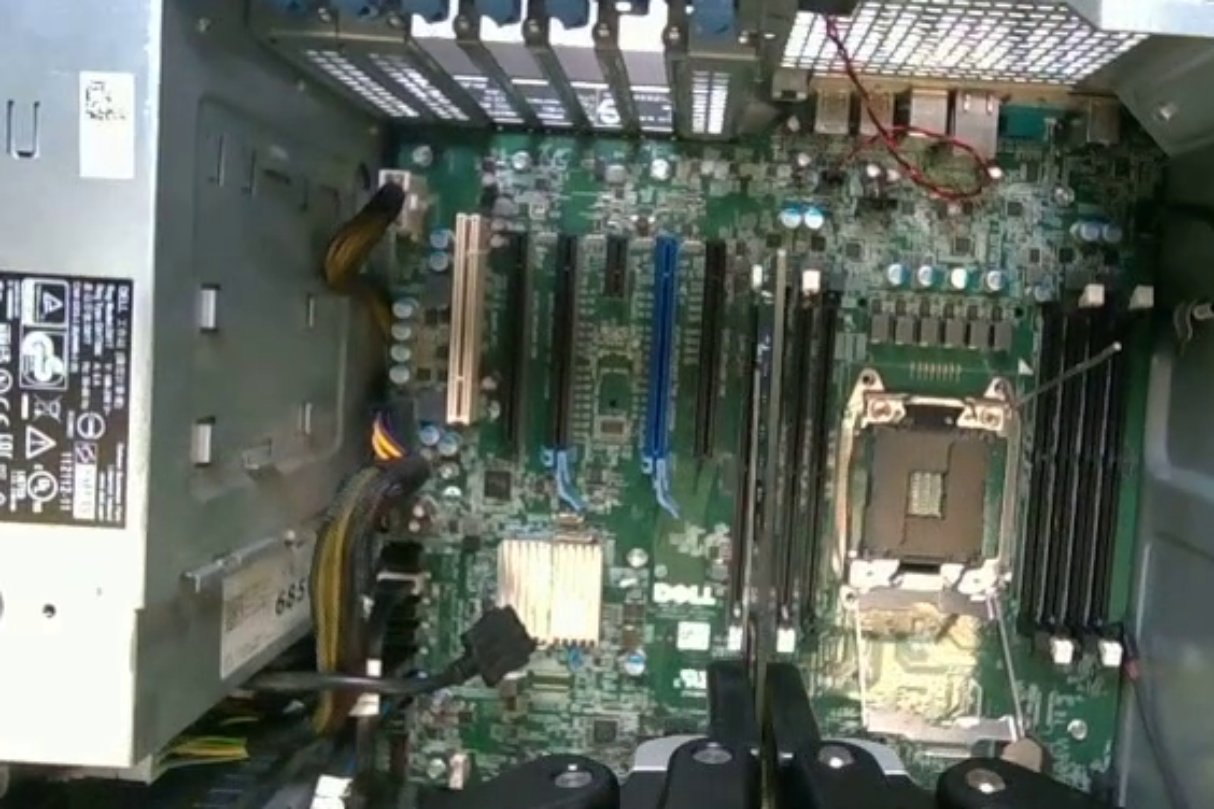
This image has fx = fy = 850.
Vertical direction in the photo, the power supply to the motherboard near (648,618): down.
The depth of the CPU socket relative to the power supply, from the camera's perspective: farther.
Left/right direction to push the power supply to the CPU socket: right.
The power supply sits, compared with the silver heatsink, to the left in the photo.
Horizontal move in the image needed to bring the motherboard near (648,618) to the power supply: left.
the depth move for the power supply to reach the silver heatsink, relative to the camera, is farther
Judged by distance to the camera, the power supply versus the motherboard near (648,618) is closer.
